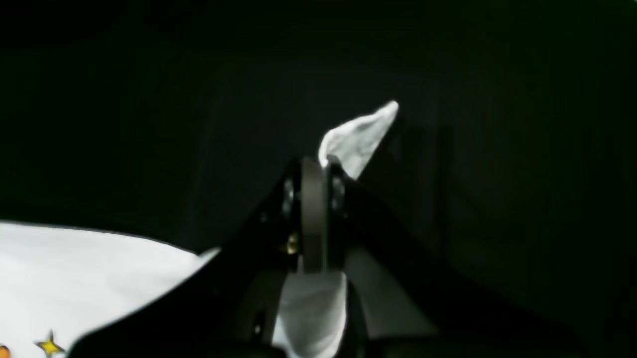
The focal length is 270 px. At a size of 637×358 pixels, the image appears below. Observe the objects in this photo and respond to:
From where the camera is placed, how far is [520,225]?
8.57 inches

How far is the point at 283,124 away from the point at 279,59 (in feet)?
0.243

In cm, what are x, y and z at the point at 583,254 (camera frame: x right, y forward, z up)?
(20.4, 20.8, -5.8)

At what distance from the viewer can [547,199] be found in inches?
8.68

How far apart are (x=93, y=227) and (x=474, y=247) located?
13.33 inches

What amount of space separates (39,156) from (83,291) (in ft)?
0.562

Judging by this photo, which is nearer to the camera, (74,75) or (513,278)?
(513,278)

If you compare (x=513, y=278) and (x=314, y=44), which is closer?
(x=513, y=278)

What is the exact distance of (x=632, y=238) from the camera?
206 mm

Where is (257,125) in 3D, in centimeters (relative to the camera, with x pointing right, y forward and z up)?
(-6.1, 26.8, 5.3)

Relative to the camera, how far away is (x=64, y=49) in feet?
1.055

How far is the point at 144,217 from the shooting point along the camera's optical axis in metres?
0.251

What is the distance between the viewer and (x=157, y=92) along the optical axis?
287 millimetres

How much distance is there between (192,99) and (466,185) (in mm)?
274

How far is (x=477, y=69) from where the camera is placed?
0.256 meters

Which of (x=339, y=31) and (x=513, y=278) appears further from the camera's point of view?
(x=339, y=31)

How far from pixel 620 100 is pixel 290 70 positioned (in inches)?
11.87

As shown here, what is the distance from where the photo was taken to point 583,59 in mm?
248

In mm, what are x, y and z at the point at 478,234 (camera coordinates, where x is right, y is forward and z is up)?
(128, 219, -45)

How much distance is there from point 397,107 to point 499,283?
0.551 ft

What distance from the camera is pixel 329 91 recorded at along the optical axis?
26.8 cm
